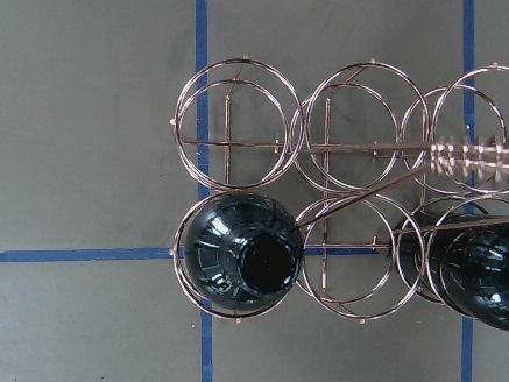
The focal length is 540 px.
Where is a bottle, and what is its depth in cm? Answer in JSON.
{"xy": [242, 242], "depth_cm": 22.6}
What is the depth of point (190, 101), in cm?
44.2
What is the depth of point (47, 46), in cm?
45.4
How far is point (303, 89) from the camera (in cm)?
46.8
